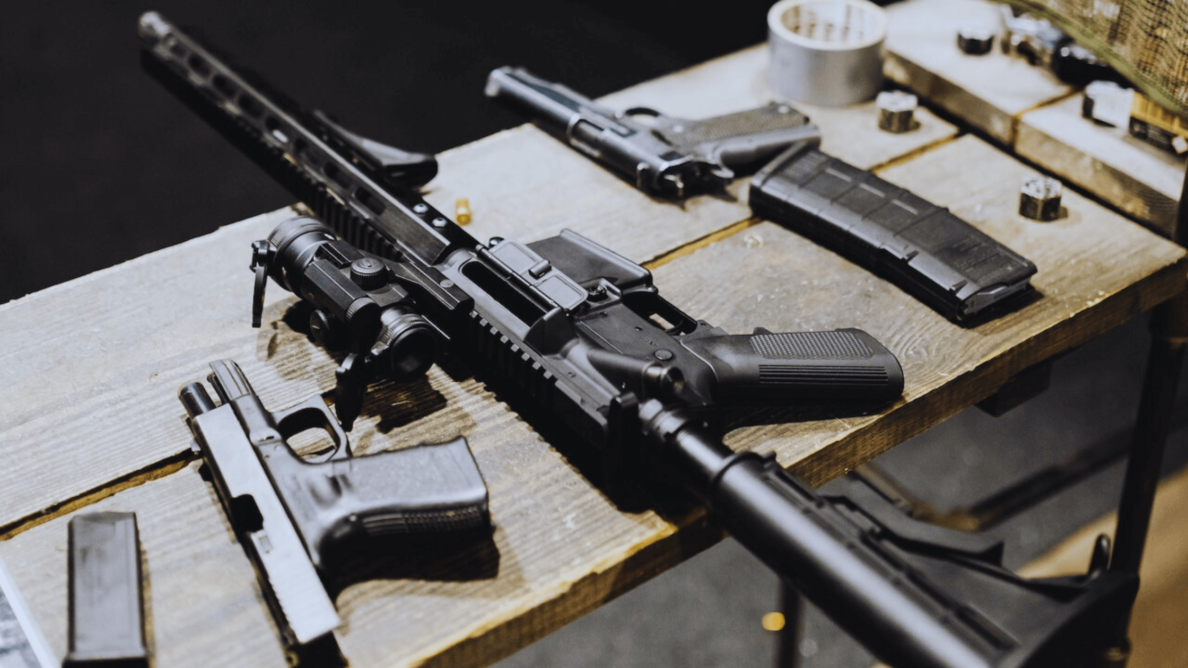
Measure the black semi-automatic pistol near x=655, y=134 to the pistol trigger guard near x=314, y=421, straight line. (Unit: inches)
12.8
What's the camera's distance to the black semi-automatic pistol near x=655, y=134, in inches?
40.3
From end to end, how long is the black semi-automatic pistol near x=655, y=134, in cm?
20.5
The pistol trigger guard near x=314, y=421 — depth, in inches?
31.6
